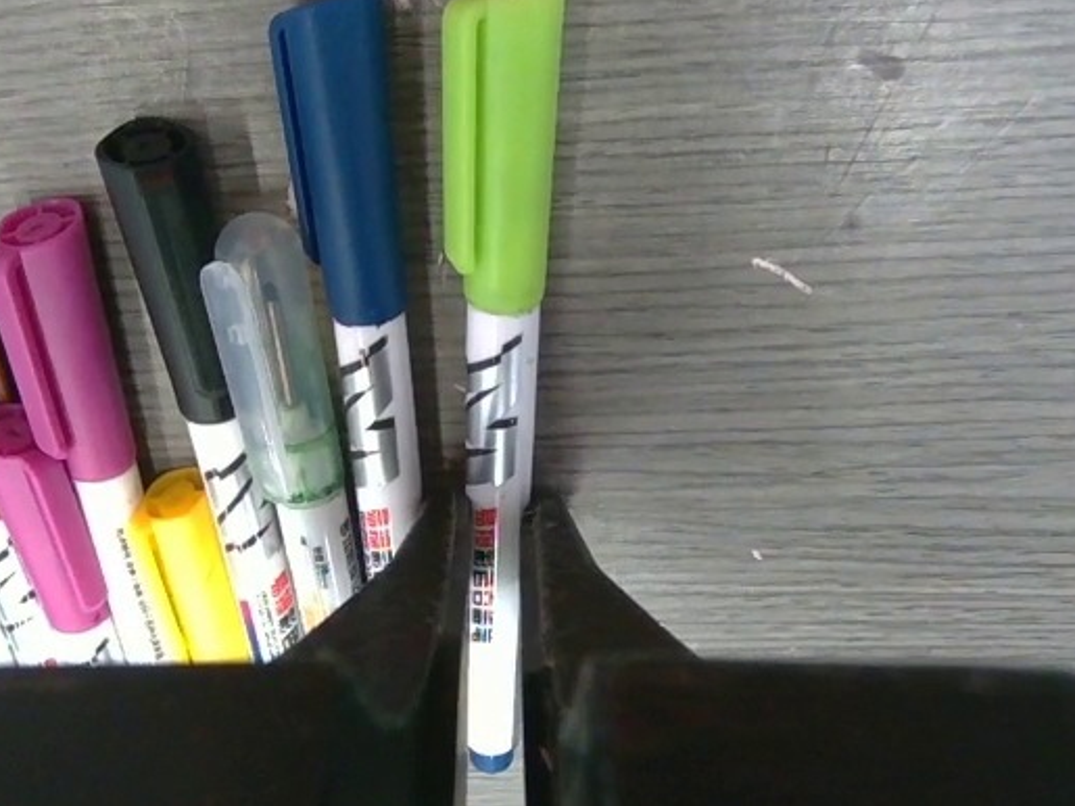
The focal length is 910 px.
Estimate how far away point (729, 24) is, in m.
0.108
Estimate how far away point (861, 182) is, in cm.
11.7
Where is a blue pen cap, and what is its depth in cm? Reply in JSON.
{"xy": [330, 36], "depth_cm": 10.2}
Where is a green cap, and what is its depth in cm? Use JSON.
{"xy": [502, 17], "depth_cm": 9.9}
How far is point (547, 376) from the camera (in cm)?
13.6
